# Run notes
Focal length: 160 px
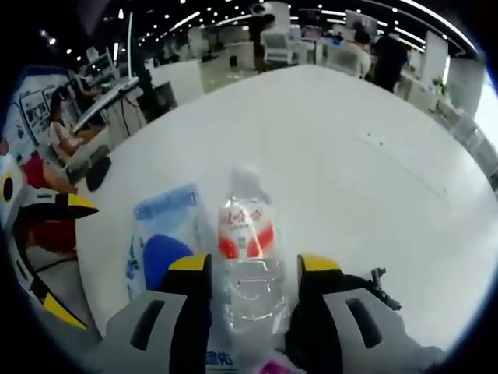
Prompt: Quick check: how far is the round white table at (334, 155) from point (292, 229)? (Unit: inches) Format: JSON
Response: {"value_in": 5.7}

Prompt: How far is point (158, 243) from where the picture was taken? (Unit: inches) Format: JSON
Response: {"value_in": 6.3}

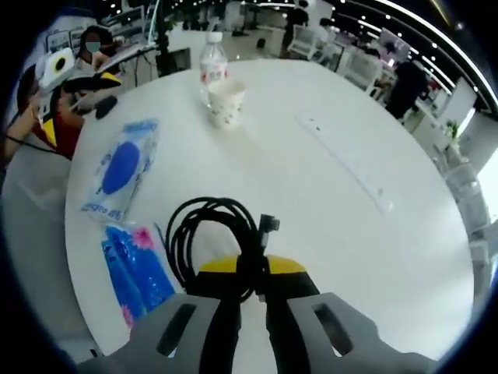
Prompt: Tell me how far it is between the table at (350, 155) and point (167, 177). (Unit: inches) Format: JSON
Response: {"value_in": 14.0}

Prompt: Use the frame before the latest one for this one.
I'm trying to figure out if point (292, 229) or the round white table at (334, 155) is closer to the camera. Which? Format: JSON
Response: {"value": "point (292, 229)"}

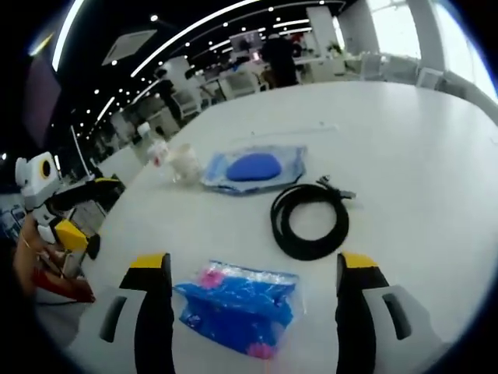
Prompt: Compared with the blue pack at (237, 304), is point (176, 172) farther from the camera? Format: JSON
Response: {"value": true}

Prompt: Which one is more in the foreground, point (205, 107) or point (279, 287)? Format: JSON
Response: {"value": "point (279, 287)"}

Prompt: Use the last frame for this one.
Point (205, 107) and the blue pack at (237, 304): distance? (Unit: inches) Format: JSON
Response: {"value_in": 120.2}

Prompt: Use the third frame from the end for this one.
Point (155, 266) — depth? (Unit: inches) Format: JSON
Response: {"value_in": 5.7}

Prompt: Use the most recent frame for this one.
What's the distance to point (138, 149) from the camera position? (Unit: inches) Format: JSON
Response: {"value_in": 162.3}

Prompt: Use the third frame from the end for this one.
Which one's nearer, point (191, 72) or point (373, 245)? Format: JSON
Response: {"value": "point (373, 245)"}

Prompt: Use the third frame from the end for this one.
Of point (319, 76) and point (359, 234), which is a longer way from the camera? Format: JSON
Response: {"value": "point (319, 76)"}

